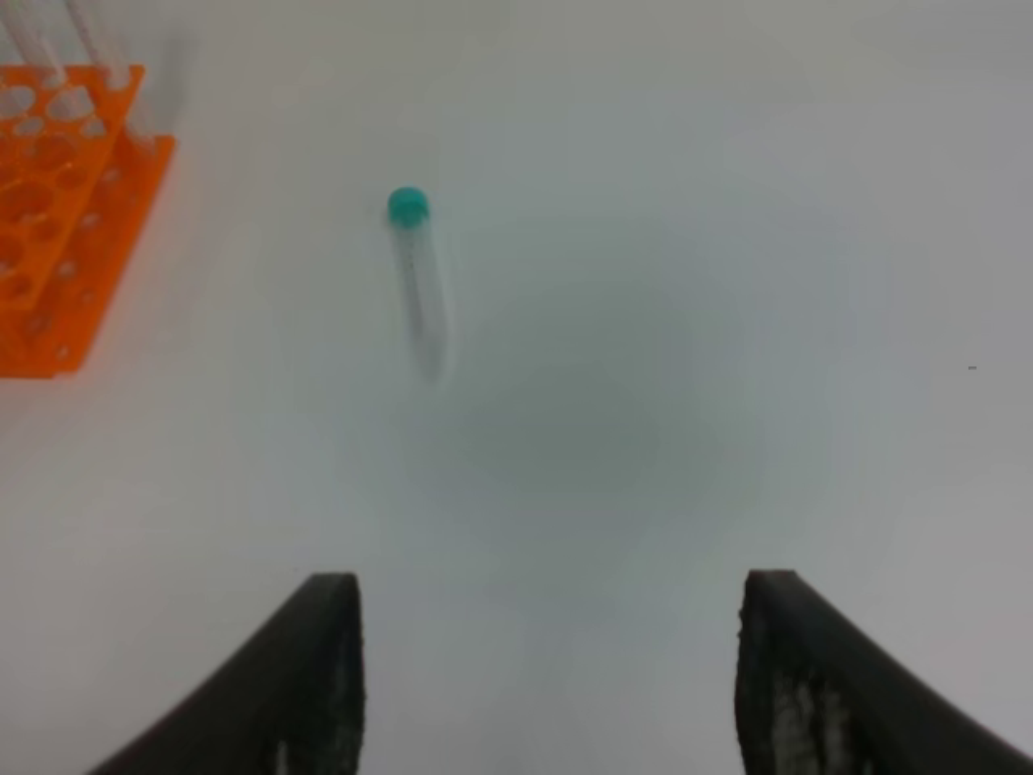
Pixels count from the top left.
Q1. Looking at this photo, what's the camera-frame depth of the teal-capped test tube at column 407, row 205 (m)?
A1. about 0.47 m

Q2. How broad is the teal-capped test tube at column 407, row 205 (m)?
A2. about 0.02 m

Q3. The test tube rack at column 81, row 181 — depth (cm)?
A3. about 43 cm

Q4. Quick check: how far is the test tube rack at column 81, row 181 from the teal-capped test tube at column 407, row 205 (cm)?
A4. about 14 cm

